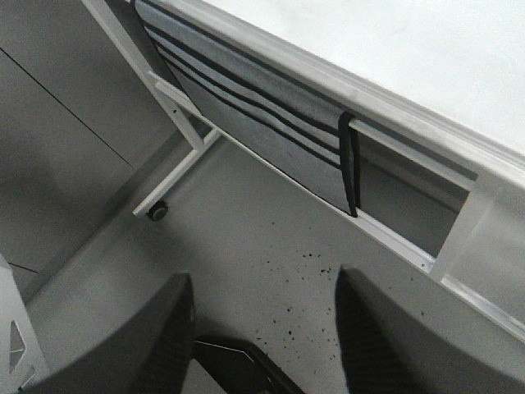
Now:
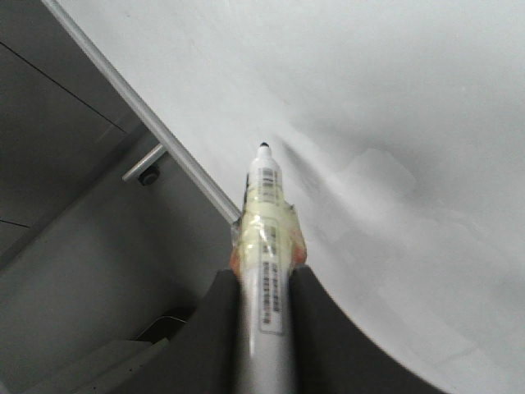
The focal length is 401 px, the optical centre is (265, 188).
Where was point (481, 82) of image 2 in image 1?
out of view
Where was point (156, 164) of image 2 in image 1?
[164, 200]
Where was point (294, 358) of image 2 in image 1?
on the gripper
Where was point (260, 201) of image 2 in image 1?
out of view
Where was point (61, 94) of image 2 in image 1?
[77, 124]
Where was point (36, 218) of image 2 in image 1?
[44, 264]
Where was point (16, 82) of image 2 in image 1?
[38, 108]
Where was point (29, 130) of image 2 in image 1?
[46, 160]
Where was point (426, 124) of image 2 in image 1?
out of view
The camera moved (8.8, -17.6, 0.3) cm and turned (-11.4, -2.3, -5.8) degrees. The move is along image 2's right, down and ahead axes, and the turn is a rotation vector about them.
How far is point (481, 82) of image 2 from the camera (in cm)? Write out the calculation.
In image 1: out of view, so can't triangulate
Depth by eye: about 11.5 cm
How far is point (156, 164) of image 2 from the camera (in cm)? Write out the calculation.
In image 1: (164, 200)
Lens distortion: small
With the camera's turn undone = (164, 200) rotated by (11.4, 2.3, 5.8) degrees = (183, 110)
Parallax in y = 110 - 164 = -54 px
Pixels from centre = 110 - 188 = -78 px
Depth = (focal length * move down - pixels from centre * move ahead) / parallax = (401 * (-17.6) - (-78) * 0.3) / (-54) = (-7057.6 - (-23.4)) / (-54) = -7034.2 / (-54) = 130.3 cm
